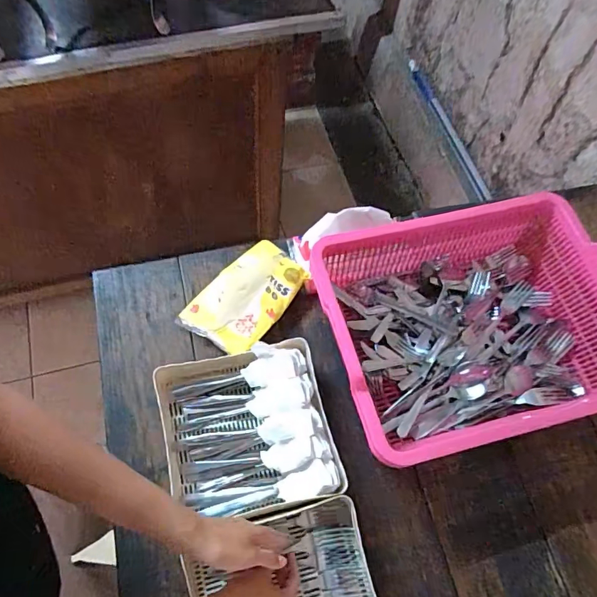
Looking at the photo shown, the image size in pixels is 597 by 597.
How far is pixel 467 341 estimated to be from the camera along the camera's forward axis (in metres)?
0.620

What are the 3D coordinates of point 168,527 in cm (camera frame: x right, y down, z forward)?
(-11.7, 20.7, 37.2)

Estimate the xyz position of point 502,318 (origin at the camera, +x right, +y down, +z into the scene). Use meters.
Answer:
(0.301, 0.033, 0.671)

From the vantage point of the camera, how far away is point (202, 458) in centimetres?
55.9

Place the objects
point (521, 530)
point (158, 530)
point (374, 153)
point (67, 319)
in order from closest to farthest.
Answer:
point (158, 530), point (521, 530), point (67, 319), point (374, 153)

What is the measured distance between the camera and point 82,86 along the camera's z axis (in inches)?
31.54

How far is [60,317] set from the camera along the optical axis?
4.372 ft

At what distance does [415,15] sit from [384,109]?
12.47 inches

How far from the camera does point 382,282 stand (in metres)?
0.698

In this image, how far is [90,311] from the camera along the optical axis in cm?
135.5

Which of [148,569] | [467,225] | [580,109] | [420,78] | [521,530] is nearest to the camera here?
[148,569]

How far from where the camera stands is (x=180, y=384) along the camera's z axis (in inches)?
24.03

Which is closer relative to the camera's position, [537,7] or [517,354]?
[517,354]

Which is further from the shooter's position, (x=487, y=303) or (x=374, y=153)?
(x=374, y=153)

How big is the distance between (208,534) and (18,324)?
1.204 metres

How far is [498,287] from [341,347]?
300 millimetres

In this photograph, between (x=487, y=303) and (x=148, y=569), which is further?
(x=487, y=303)

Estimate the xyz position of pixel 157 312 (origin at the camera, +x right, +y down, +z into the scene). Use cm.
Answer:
(-21.6, 2.3, 66.2)

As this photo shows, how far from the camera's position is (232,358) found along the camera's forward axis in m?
0.593

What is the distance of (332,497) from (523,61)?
50.76 inches

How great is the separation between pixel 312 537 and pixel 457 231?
474 mm

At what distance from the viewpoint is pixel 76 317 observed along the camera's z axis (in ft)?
4.422
